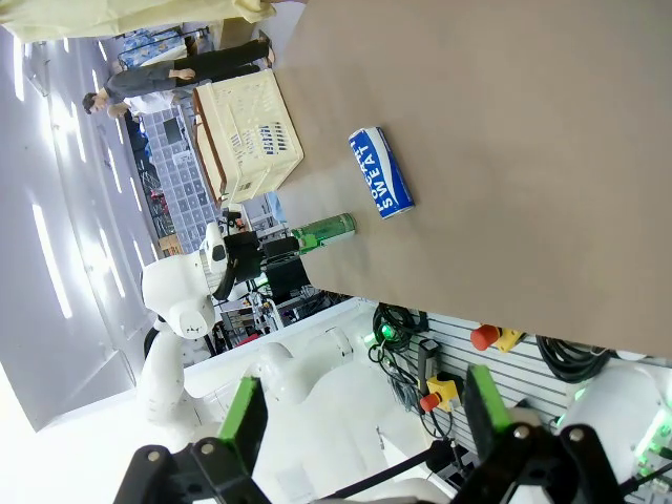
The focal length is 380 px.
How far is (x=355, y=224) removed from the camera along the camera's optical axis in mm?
737

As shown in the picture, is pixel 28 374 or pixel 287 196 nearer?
pixel 287 196

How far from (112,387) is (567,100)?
3.206 metres

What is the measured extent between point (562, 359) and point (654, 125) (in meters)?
0.389

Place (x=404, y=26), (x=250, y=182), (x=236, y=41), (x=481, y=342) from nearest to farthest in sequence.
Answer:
(x=404, y=26) < (x=481, y=342) < (x=250, y=182) < (x=236, y=41)

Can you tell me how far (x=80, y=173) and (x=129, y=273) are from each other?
121.7cm

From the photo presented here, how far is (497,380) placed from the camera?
0.677 meters

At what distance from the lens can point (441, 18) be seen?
33.7 centimetres

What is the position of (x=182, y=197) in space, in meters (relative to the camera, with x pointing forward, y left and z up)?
(4.396, 1.969, 0.775)

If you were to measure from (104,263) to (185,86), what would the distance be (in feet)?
6.133

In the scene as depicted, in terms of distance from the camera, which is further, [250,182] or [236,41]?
[236,41]

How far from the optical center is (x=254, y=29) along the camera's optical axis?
2.770 m

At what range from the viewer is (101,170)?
3.629 meters

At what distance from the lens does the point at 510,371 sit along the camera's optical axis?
0.631 metres

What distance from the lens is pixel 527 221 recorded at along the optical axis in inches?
13.91

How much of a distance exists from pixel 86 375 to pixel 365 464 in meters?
1.993

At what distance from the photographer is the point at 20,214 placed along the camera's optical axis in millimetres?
1922

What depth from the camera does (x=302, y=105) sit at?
0.751 metres

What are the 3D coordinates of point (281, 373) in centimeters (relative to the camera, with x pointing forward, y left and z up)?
(98.0, 15.9, -30.1)

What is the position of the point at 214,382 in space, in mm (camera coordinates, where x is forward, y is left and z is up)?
(1617, 579, -558)

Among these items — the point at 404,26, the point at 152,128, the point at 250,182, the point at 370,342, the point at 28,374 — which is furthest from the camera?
the point at 152,128

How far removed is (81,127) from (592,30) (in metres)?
4.469
